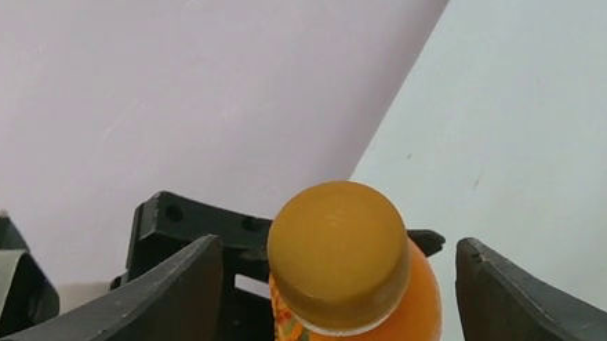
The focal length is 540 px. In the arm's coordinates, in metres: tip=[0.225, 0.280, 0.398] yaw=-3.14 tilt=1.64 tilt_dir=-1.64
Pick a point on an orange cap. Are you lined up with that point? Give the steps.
Orange cap: at (337, 240)
Going straight down, the gripper lands at: (337, 250)
Offset right in the picture ≈ 0.002 m
Offset up in the picture ≈ 0.002 m
Picture right, in the arm's axes = (cos(yaw), sin(yaw)) = (cos(-3.14), sin(-3.14)) = (-1.000, -0.002)
Picture up, in the arm's axes = (-sin(yaw), cos(yaw)) = (0.002, -1.000)
Move = offset right × picture right + offset up × picture up = 0.002 × (-1.000, -0.002) + 0.002 × (0.002, -1.000) = (-0.002, -0.002) m
New position = tip + move = (0.225, 0.280) + (-0.002, -0.002) = (0.223, 0.278) m
Distance to move = √((-0.002)² + (-0.002)²) = 0.003 m
Lined up (within 0.02 m)? 0.003 < 0.02, so yes
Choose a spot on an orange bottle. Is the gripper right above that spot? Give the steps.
Orange bottle: at (355, 293)
Going straight down, the gripper lands at: (337, 250)
Offset right in the picture ≈ 0.000 m
Offset up in the picture ≈ -0.011 m
Picture right, in the arm's axes = (cos(yaw), sin(yaw)) = (cos(-3.14), sin(-3.14)) = (-1.000, -0.002)
Picture up, in the arm's axes = (-sin(yaw), cos(yaw)) = (0.002, -1.000)
Move = offset right × picture right + offset up × picture up = 0.000 × (-1.000, -0.002) + (-0.011) × (0.002, -1.000) = (0.000, 0.011) m
New position = tip + move = (0.225, 0.280) + (0.000, 0.011) = (0.225, 0.291) m
Distance to move = √(0.000² + 0.011²) = 0.011 m
Lined up (within 0.02 m)? 0.011 < 0.02, so yes
